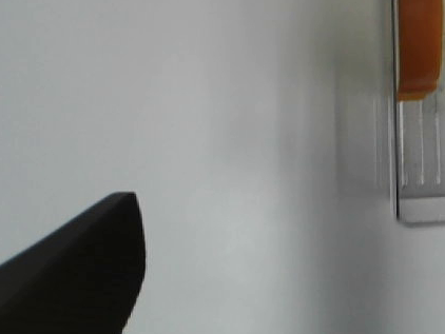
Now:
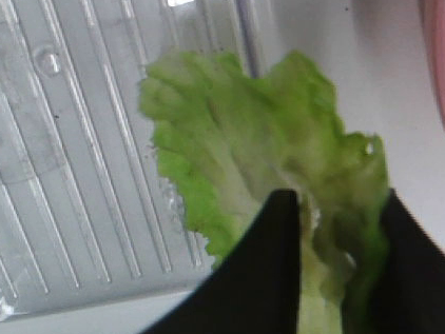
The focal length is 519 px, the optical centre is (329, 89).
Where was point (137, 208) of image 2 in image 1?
out of view
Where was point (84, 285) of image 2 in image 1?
out of view
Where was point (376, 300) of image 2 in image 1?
on the gripper
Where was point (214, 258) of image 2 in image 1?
out of view
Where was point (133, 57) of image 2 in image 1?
out of view
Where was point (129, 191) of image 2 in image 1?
out of view
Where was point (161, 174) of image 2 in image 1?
out of view
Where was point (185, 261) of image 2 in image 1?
out of view
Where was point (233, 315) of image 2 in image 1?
on the gripper
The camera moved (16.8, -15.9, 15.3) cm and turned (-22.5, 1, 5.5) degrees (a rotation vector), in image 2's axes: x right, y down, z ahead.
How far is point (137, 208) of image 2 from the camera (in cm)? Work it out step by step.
Same point in image 1: out of view, so can't triangulate
Estimated depth ≈ 18.2 cm
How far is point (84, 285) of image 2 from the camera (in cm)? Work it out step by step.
Same point in image 1: out of view, so can't triangulate
Estimated depth ≈ 19.1 cm
